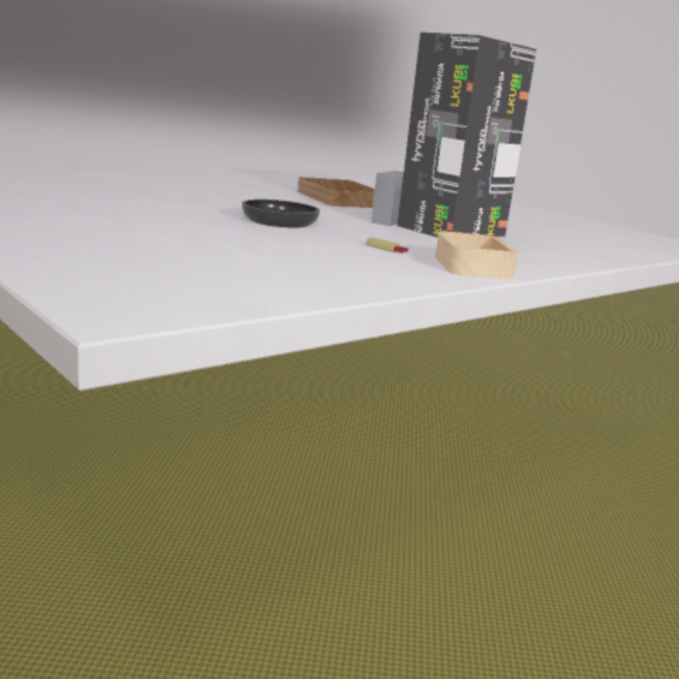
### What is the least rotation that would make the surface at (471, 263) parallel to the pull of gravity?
0 deg

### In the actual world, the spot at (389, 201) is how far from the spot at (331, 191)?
0.135 m

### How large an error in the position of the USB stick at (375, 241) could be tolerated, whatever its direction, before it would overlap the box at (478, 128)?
0.113 m

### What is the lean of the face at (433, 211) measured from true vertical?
0 deg

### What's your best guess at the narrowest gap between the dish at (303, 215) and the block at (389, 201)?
0.081 m

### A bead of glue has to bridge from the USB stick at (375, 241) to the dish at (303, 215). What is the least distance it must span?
0.087 m

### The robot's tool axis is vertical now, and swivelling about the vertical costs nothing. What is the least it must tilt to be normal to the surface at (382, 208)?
90 deg

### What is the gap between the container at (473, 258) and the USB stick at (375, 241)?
0.029 m

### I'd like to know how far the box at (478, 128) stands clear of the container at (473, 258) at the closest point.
0.088 m

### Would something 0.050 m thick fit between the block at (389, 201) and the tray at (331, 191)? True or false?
True

